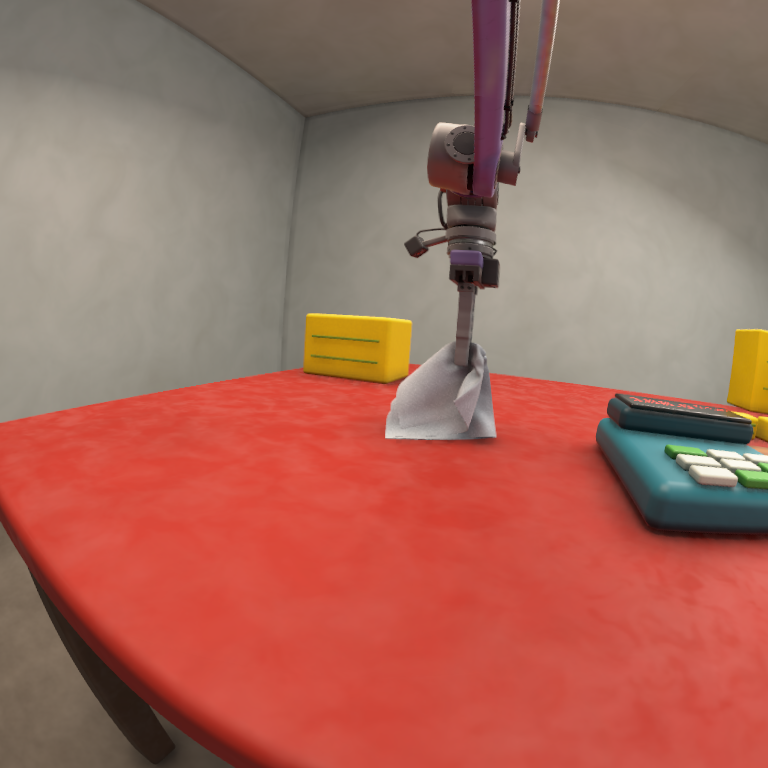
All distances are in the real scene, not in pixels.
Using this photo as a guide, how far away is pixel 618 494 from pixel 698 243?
296.0cm

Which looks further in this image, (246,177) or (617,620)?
(246,177)

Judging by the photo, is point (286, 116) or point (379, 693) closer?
point (379, 693)

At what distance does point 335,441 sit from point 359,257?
276.9 centimetres

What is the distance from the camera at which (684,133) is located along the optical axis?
6.014 ft

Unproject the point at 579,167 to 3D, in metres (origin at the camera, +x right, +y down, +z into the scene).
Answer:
(1.491, -1.651, 2.246)

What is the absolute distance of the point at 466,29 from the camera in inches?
63.42

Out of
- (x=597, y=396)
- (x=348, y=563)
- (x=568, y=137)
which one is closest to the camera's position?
(x=348, y=563)

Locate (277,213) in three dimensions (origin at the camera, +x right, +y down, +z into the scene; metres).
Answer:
(-0.936, -1.498, 2.961)

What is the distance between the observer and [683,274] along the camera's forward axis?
2.074 metres

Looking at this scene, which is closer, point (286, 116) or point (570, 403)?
point (570, 403)

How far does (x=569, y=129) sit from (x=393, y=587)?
3.270 metres

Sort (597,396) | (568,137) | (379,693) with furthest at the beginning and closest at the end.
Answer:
(568,137) > (597,396) > (379,693)

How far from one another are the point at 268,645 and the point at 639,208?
3.147 metres

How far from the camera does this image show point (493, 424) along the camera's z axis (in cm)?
49.1

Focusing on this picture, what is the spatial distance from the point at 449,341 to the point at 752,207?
2.925 metres

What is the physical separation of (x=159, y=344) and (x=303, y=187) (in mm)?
1986

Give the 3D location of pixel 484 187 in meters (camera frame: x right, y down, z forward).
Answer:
(0.108, -0.212, 0.355)

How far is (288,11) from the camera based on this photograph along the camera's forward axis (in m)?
1.473

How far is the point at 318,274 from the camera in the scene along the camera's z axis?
3130mm

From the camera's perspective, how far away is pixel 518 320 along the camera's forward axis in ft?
8.522

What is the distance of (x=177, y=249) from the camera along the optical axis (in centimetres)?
207.0

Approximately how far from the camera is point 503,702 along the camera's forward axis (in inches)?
4.32
